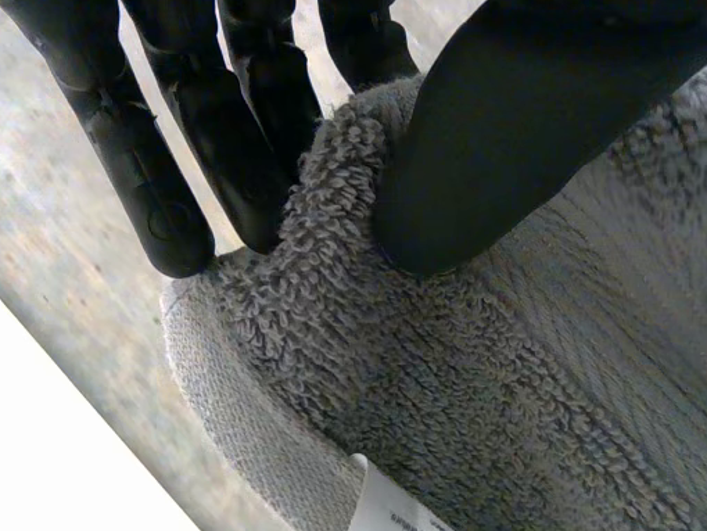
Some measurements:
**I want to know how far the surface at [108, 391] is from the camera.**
0.639 m.

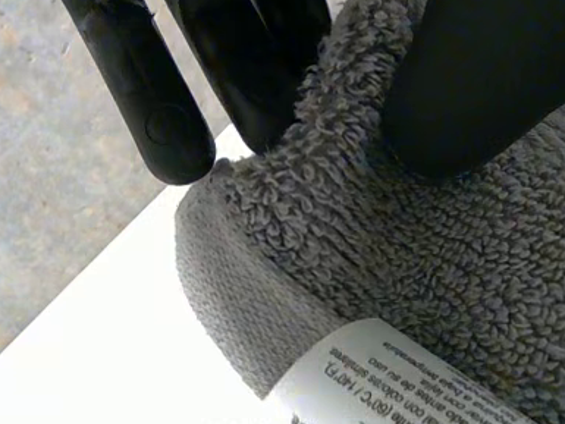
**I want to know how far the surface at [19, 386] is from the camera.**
0.470 m.

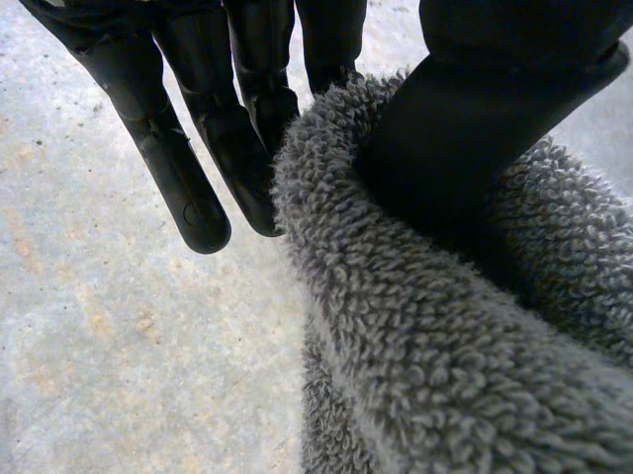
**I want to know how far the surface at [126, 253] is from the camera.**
0.608 m.

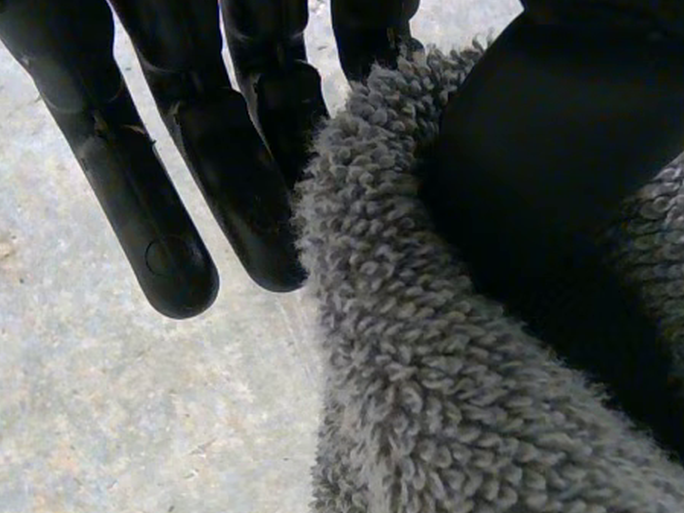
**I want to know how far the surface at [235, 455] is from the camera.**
0.640 m.

